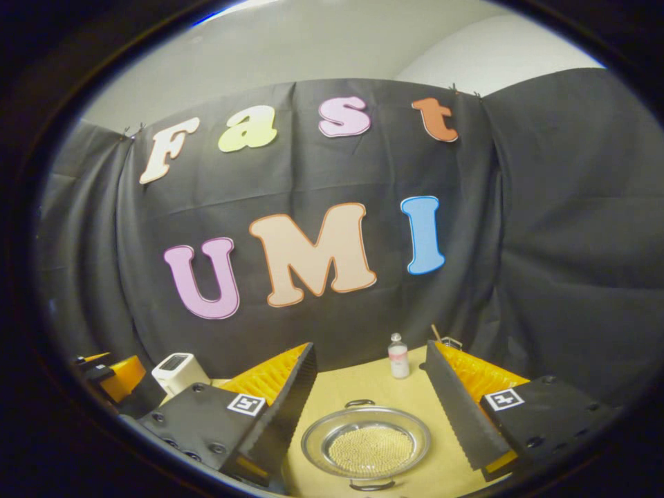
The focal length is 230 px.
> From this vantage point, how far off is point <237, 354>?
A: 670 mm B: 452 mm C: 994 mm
A
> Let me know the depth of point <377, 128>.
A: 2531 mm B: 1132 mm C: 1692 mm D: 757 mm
D
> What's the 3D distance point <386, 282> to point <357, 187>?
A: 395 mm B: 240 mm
A
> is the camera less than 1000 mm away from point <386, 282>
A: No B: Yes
B
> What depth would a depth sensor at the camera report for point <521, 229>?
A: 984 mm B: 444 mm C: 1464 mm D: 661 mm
D
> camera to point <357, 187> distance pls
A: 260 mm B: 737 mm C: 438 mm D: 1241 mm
B
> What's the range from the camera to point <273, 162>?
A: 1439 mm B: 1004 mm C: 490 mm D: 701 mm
D
